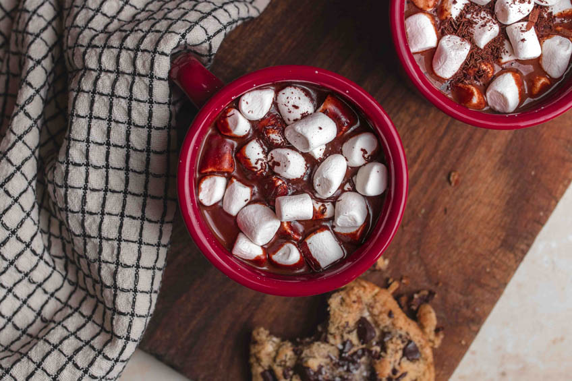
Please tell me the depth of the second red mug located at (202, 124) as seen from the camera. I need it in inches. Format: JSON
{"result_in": 10.3}

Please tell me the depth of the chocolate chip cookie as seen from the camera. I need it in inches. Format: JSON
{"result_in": 12.7}

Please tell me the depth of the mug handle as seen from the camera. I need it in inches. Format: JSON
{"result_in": 10.4}

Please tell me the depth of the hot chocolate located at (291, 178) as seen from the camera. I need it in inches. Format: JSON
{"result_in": 10.5}

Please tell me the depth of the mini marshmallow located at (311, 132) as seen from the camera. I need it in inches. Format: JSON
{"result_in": 10.1}

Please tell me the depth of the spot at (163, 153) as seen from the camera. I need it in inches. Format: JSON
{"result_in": 11.7}

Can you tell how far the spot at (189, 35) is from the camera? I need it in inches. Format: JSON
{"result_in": 11.3}

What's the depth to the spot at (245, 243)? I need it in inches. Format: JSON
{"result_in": 10.6}

